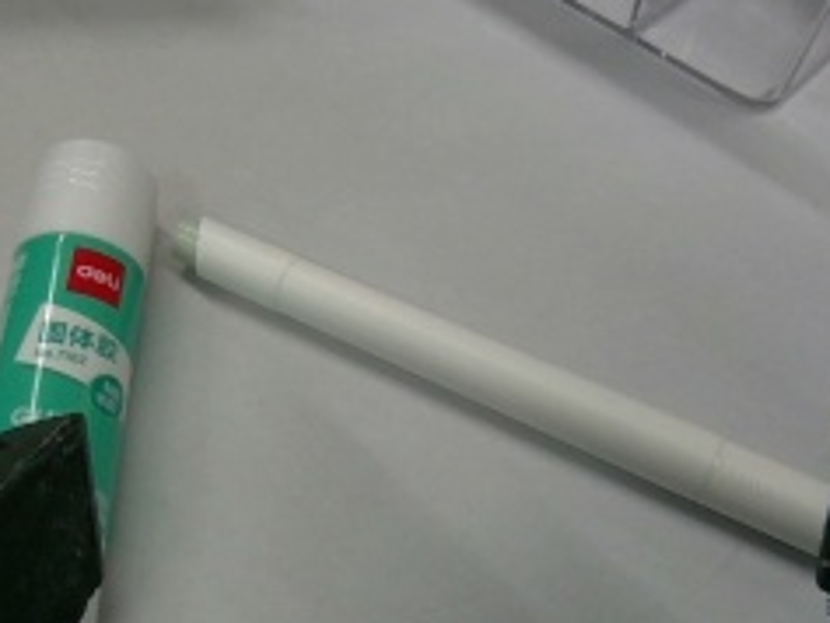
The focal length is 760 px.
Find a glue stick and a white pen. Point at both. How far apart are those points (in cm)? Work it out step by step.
Glue stick: at (71, 313), depth ≈ 13.6 cm
White pen: at (604, 421), depth ≈ 14.2 cm
Offset in the image plane ≈ 9.9 cm
Depth offset = 14.2 − 13.6 = 0.6 cm
Straight-line distance = √(offset in the image plane² + depth offset²) = √(9.9² + 0.6²) = 9.9 cm
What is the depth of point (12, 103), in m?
0.197
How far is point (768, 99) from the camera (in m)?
0.195
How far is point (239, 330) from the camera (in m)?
0.162
